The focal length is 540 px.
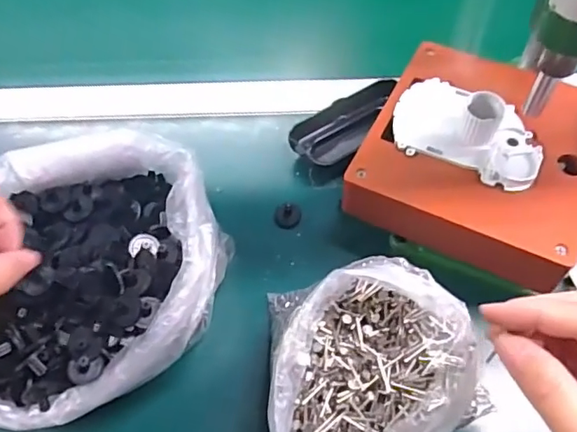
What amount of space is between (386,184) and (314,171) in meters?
0.099

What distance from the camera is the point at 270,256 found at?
0.408 m

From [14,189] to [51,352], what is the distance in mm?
111

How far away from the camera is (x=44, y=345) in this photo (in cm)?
32.3

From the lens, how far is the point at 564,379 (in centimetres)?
20.9

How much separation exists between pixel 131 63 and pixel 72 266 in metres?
1.714

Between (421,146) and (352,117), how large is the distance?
0.104 meters

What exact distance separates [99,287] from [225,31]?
1.921 m

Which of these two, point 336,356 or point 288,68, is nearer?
point 336,356

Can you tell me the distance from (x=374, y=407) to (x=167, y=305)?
0.436ft

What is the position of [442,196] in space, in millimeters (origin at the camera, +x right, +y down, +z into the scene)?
(100, -13, 349)

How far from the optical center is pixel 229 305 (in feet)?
1.270

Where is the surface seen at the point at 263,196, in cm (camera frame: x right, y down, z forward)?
(-2.0, -1.6, 44.3)

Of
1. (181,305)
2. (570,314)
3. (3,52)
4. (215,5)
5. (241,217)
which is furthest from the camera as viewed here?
(215,5)

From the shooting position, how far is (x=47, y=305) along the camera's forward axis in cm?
32.8

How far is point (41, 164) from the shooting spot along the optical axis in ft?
1.168

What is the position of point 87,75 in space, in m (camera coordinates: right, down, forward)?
(-0.658, -0.463, 1.764)

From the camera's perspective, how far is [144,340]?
318mm

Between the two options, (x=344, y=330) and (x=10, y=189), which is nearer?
(x=344, y=330)

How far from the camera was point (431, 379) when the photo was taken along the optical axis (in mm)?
276

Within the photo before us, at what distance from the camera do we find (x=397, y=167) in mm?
362

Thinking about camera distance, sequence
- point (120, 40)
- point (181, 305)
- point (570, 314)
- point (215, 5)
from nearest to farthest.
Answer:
point (570, 314) → point (181, 305) → point (120, 40) → point (215, 5)
